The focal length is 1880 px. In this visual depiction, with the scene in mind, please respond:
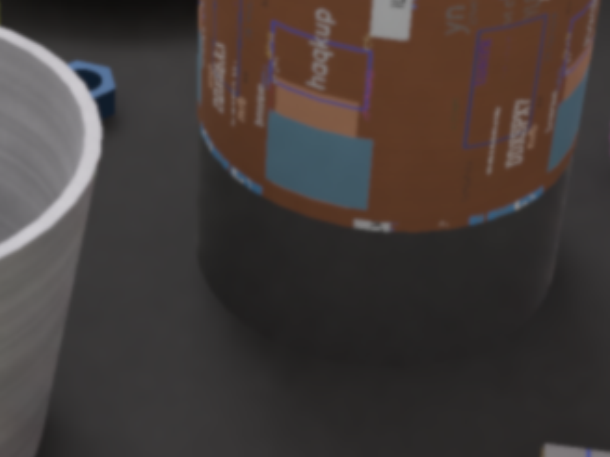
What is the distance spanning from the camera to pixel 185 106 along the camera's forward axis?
0.50 meters

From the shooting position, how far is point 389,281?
1.346ft

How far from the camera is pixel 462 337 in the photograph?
1.397 ft

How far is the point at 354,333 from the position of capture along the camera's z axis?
0.42m

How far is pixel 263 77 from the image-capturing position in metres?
0.39

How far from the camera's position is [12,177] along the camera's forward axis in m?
0.40

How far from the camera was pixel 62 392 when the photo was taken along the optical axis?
416 millimetres
